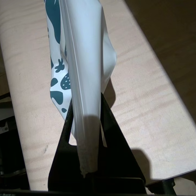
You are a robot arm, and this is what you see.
Operator: What's the camera's distance to the spot at column 120, row 117?
Robot: 21.8 cm
Operator: What's the camera's distance to the spot at column 172, row 42?
Robot: 24.5 cm
Operator: What's the camera's distance to the spot at column 46, row 143?
Robot: 21.3 cm
Operator: What's the camera's distance to the spot at column 176, row 40?
Robot: 24.6 cm
Operator: What's the camera's distance to the spot at column 163, row 63?
Robot: 23.6 cm
